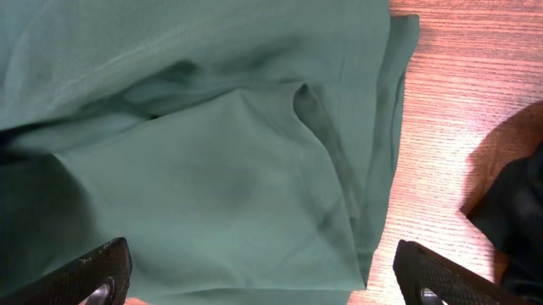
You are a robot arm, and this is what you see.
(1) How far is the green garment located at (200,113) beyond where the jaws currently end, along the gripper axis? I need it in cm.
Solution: About 10.7 cm.
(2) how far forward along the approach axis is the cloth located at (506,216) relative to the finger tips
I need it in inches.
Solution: About 2.7 in.
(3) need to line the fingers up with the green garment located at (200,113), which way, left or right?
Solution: Left.
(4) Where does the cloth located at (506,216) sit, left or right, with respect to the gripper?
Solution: Right.
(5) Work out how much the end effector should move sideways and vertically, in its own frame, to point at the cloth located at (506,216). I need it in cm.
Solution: Right by 15.0 cm, down by 3.8 cm.
